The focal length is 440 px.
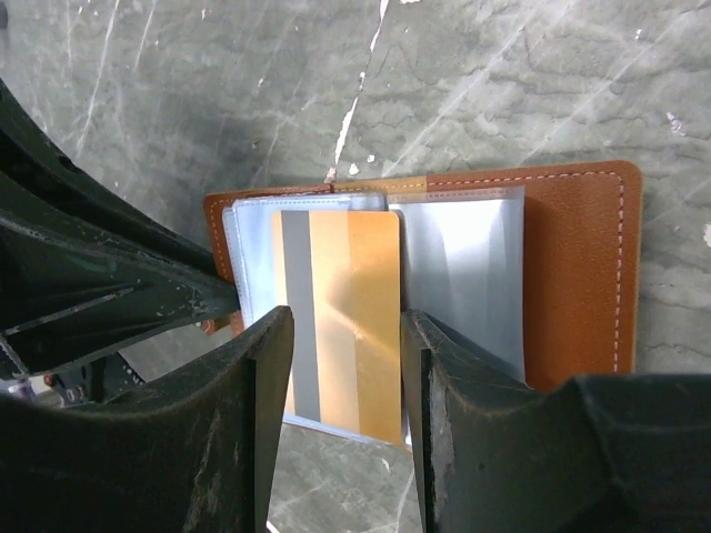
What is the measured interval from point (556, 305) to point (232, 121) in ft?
0.504

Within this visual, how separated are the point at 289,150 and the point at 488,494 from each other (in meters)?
0.150

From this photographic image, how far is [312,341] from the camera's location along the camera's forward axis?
170mm

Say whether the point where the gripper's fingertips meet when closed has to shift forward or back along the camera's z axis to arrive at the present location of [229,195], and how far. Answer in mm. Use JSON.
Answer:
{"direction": "forward", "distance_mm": 28}

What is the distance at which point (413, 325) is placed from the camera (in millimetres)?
127

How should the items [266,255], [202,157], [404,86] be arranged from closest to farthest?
[404,86] → [266,255] → [202,157]

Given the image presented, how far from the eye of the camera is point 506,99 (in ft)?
0.422

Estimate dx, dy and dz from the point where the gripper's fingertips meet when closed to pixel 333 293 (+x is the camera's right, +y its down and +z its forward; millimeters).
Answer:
(-8, -6, 11)

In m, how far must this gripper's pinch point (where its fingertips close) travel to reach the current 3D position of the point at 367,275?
0.013

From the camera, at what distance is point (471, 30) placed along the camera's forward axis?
130mm

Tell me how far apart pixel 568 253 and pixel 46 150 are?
18.5 cm

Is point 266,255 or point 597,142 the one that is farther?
point 266,255

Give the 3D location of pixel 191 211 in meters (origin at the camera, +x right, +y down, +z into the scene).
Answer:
(-0.089, -0.027, 0.224)

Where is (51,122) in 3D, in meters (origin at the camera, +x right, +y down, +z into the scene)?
(-0.213, -0.096, 0.294)

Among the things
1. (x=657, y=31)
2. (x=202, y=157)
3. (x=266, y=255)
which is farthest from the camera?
(x=202, y=157)

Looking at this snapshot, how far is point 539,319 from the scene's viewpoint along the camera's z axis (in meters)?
0.129

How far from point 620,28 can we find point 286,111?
11.8cm

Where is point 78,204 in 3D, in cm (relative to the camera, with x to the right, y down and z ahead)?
(-10.9, -2.2, 16.5)

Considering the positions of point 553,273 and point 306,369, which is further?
point 306,369

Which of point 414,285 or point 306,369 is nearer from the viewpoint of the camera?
point 414,285

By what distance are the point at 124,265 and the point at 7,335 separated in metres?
0.045

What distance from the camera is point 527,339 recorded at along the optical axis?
0.437ft

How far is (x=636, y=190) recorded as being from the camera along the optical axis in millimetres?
109

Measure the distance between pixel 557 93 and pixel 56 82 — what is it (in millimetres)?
308

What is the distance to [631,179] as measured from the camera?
4.30 inches

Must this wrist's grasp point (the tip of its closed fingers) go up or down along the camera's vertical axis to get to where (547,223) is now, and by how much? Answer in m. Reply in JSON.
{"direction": "up", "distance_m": 0.028}

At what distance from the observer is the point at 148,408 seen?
67mm
